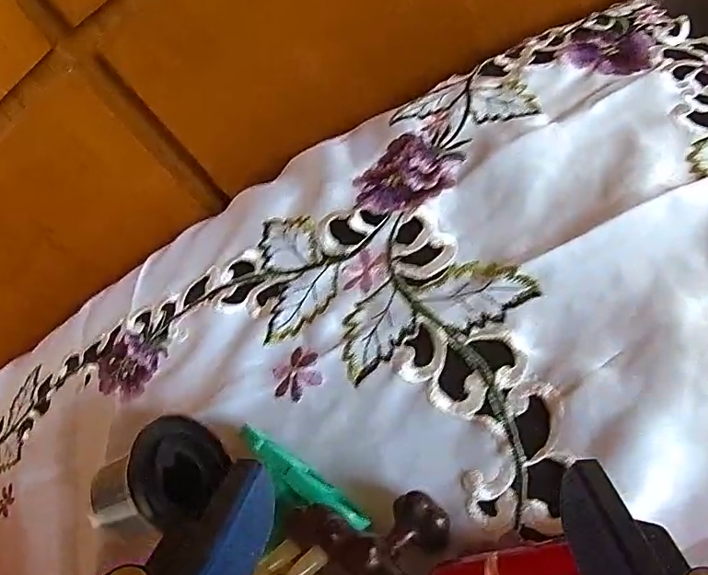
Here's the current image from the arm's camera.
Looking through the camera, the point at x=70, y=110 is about fourteen inches away.
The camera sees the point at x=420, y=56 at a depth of fifteen inches.
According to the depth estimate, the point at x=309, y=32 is fourteen inches from the camera.
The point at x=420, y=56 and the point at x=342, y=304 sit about eight inches from each other.
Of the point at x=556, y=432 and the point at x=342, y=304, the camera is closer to the point at x=556, y=432.
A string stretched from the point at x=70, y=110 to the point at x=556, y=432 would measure fifteen inches.
